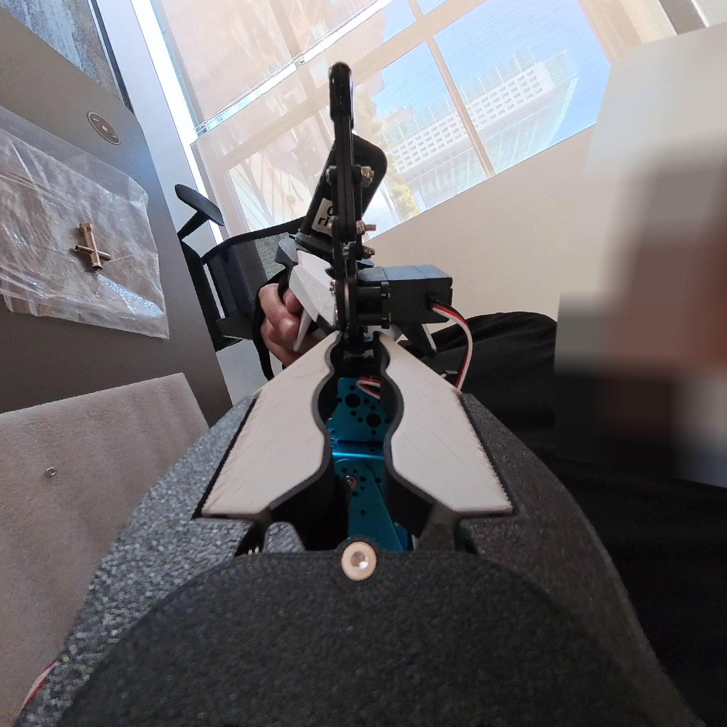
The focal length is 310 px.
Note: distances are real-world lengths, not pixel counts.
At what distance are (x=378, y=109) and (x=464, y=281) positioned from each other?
113.6 centimetres

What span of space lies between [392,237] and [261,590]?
1.69m

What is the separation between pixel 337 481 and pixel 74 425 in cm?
21.4

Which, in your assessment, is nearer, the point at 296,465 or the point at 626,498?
the point at 296,465

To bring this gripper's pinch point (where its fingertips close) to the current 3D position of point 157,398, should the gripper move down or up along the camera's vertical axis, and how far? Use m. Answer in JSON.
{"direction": "down", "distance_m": 0.048}

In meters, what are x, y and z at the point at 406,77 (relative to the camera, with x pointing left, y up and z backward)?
(-0.232, 1.554, -1.659)

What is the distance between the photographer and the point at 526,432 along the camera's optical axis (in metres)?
0.31

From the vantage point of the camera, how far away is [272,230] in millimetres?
1474

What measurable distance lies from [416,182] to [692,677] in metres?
1.89

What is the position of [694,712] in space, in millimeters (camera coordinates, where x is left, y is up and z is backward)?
(-208, -219, -192)

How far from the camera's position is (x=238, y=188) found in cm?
193.9

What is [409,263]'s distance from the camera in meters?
1.55

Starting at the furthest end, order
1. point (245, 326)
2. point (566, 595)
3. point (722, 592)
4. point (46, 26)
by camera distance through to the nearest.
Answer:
point (46, 26)
point (245, 326)
point (722, 592)
point (566, 595)

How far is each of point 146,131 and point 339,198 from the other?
2.83 meters

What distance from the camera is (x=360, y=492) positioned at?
0.15 m

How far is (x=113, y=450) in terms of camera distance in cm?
24.3

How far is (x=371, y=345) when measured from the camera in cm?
13.8

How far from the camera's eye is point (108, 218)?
32.2 cm

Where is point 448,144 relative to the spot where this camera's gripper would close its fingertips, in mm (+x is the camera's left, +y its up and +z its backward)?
(-449, 1137, -1451)

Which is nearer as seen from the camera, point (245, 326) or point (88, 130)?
point (88, 130)

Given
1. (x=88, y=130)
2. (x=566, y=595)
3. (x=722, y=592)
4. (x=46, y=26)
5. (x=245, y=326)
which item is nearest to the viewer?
(x=566, y=595)

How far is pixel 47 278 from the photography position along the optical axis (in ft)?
0.81

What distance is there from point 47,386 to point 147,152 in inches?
14.90

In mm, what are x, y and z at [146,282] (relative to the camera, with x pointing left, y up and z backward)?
(238, 89, -335)

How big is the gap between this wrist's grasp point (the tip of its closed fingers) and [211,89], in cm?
272.1

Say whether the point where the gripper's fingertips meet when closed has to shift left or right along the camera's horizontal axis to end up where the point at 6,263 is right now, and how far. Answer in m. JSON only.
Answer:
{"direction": "left", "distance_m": 0.265}

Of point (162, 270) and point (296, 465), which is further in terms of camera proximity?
point (162, 270)
